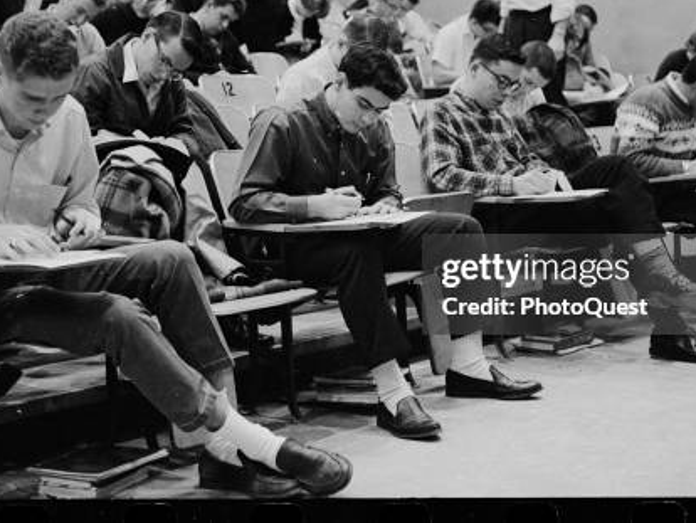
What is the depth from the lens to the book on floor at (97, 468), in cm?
321.3
